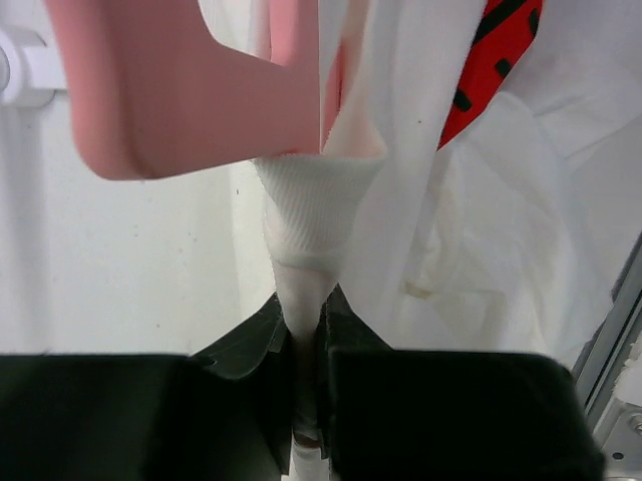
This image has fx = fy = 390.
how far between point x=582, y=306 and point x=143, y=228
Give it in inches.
Approx. 12.7 in.

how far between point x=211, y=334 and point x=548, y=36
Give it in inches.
Approx. 12.5 in.

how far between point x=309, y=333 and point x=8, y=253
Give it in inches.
Approx. 16.8 in.

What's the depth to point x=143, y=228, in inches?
Approx. 12.9 in.

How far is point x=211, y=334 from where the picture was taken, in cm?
Approx. 34.1 cm.

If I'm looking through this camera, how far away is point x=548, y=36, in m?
Approx. 0.203 m.

